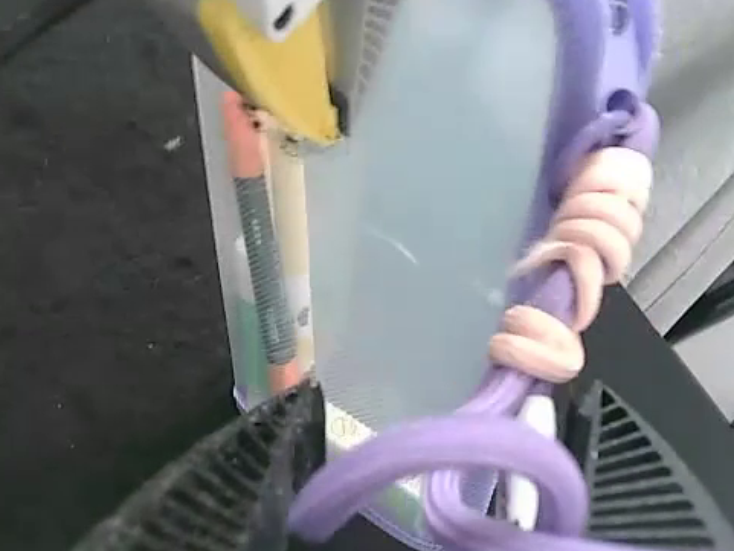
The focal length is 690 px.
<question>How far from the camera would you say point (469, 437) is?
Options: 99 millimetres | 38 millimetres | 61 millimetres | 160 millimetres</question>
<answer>99 millimetres</answer>
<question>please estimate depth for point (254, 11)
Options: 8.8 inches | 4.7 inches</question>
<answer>4.7 inches</answer>
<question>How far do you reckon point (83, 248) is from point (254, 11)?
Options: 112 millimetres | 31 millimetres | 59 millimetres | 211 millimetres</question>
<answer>211 millimetres</answer>
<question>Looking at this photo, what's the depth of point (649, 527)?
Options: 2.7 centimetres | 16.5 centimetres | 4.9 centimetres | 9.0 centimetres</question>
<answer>9.0 centimetres</answer>
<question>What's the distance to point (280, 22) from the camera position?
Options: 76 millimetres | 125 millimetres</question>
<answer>125 millimetres</answer>
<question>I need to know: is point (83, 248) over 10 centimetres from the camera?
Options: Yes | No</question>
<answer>Yes</answer>
